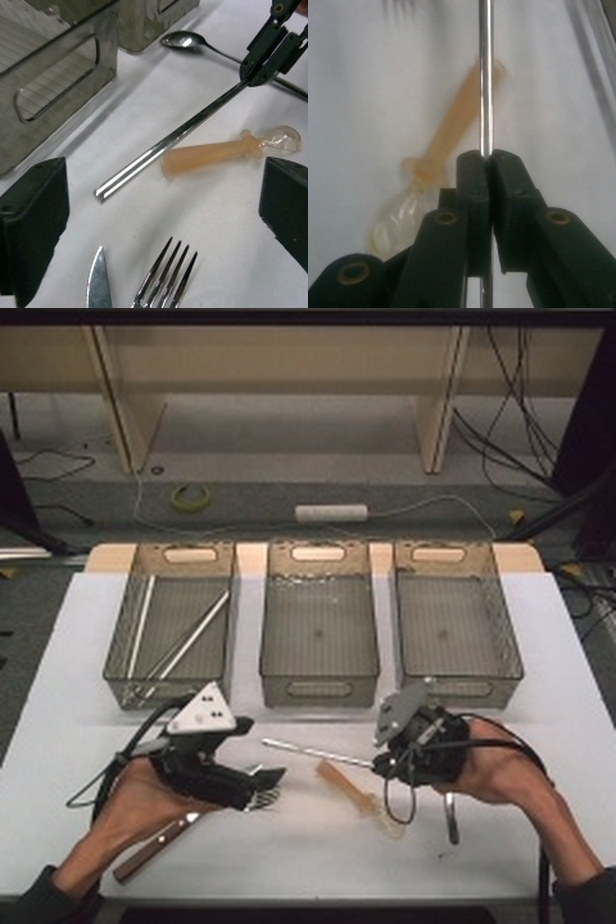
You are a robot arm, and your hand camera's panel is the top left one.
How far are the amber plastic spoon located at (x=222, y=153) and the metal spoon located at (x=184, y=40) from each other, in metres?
0.154 m

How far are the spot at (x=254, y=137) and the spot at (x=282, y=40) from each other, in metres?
0.074 m

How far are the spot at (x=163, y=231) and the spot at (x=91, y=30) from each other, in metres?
0.151 m

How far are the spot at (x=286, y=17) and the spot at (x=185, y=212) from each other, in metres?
0.145 m

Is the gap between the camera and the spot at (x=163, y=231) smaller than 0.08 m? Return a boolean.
false

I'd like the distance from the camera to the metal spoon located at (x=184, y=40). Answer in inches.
12.1 in

